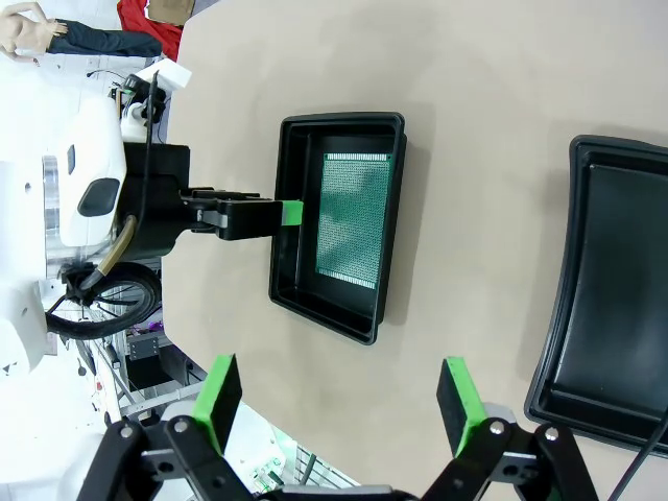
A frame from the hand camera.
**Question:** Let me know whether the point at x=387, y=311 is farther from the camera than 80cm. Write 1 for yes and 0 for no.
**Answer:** 0

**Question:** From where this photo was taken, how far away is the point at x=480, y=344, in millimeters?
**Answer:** 274

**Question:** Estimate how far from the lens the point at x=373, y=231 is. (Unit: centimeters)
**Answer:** 32.8

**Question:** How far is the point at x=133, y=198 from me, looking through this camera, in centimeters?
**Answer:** 22.6

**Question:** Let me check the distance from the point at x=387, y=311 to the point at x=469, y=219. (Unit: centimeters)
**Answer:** 11.0

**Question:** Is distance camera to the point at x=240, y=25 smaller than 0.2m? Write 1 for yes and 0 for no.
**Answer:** 0

